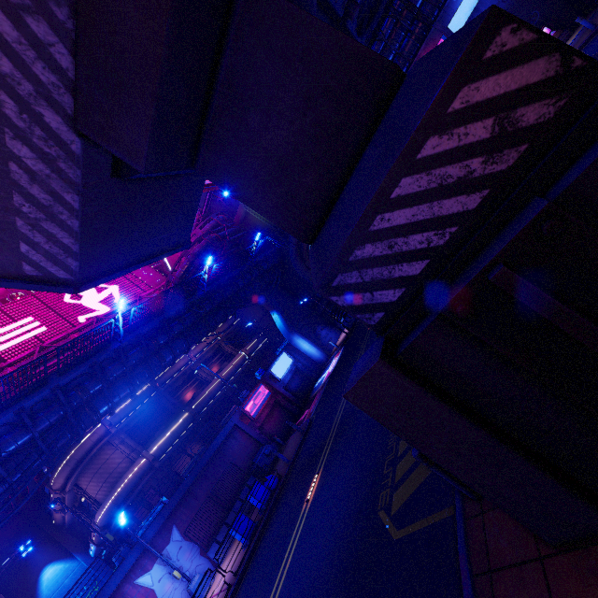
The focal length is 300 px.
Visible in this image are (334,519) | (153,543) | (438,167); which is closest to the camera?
(438,167)

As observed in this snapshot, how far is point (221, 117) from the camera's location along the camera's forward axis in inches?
139

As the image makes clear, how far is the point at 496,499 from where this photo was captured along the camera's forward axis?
3.18 metres

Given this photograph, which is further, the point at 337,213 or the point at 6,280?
the point at 6,280

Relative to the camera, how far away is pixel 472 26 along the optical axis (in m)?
2.19

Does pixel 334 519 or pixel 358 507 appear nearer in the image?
pixel 358 507

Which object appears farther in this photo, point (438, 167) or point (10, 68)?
point (10, 68)

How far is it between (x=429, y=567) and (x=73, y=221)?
25.5 feet

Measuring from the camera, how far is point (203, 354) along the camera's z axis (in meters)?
34.8

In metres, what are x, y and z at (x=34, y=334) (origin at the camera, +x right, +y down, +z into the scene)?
(-23.75, 3.14, 26.81)

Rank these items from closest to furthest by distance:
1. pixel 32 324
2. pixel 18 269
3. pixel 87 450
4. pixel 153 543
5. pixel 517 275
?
pixel 517 275 < pixel 18 269 < pixel 153 543 < pixel 87 450 < pixel 32 324

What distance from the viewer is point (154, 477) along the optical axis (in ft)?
79.9

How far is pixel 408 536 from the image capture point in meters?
5.48

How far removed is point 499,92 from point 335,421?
1472cm

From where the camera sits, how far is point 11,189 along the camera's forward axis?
4148mm

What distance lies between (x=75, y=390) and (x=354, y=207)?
61.0 ft

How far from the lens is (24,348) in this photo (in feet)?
84.1

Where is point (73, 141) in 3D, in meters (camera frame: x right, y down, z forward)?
(-3.02, -2.11, 4.00)

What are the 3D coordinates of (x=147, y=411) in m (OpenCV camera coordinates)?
(-14.25, 10.57, 28.06)

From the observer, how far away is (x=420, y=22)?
76.6ft

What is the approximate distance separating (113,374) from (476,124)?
2013cm

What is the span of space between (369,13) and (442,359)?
26.2 meters

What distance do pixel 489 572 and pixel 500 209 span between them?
4.25 metres
